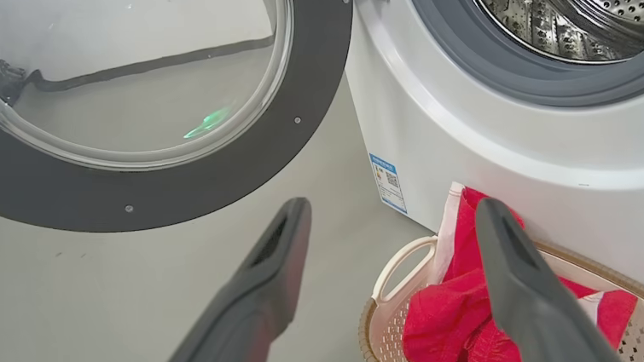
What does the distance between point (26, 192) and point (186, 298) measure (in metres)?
0.385

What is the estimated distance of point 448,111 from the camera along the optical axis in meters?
0.503

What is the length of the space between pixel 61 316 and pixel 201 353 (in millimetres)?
898

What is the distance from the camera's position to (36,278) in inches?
36.74

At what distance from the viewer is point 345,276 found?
2.272 feet

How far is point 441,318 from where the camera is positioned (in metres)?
0.409

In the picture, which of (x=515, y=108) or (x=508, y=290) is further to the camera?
(x=515, y=108)

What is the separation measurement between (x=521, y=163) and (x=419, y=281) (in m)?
0.186

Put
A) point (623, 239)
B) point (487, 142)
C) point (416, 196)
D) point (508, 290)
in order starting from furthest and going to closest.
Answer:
1. point (416, 196)
2. point (487, 142)
3. point (623, 239)
4. point (508, 290)

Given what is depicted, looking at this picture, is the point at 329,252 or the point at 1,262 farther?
the point at 1,262

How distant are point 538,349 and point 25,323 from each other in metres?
0.978

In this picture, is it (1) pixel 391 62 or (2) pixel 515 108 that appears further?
(1) pixel 391 62

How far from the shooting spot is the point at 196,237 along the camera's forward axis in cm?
89.8

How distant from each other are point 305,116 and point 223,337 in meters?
0.454

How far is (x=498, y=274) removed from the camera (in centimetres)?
8.4

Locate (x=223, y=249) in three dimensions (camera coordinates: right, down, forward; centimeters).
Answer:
(-18.7, 13.1, 84.0)

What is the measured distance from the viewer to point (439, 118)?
507mm

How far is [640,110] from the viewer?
0.314 m

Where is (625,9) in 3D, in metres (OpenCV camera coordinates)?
(0.448, -0.256, 0.564)

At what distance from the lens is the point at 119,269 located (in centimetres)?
88.4

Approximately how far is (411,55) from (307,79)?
13.2cm

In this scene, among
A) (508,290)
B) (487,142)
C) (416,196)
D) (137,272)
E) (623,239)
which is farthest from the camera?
(137,272)

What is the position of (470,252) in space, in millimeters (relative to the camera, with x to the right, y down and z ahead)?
(170, 83, 468)
